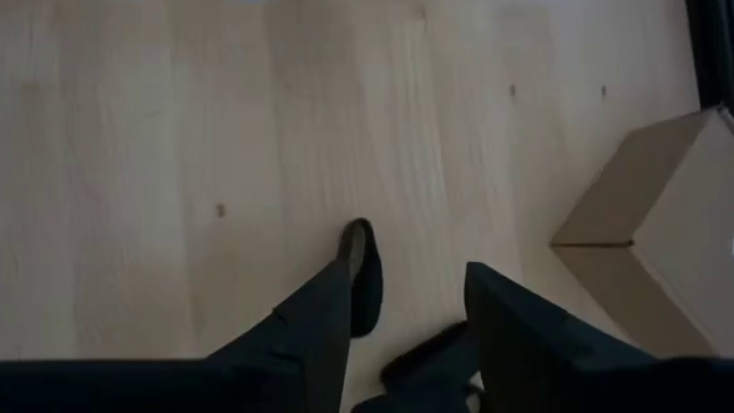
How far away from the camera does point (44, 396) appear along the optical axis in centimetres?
3.7

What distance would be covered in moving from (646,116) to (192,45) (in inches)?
11.16

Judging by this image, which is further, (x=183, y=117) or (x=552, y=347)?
(x=183, y=117)

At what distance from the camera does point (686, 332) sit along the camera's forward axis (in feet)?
0.69

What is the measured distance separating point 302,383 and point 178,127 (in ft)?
0.51

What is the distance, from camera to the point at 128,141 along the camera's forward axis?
0.17 m

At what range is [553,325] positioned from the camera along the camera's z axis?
6.9 centimetres

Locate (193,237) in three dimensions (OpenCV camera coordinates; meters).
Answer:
(-0.076, 0.014, 0.178)

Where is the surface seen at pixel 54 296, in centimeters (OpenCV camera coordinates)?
(-12.5, 3.6, 15.9)

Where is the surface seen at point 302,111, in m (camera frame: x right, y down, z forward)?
(-0.032, -0.046, 0.198)

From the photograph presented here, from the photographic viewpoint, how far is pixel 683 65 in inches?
11.38

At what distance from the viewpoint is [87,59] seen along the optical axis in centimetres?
17.0

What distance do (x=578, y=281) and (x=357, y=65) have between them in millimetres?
180

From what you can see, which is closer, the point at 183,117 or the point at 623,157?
the point at 183,117

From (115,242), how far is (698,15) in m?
0.39

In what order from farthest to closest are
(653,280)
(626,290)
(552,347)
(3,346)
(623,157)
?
1. (623,157)
2. (626,290)
3. (653,280)
4. (3,346)
5. (552,347)

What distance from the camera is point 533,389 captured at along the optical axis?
0.223 feet

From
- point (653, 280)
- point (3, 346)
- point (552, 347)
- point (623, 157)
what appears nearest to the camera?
point (552, 347)

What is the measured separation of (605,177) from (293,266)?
0.19 meters

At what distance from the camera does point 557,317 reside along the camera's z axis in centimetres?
7.2

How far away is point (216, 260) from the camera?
0.18 meters

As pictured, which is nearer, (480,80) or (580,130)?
(480,80)

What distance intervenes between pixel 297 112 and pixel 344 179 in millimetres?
39
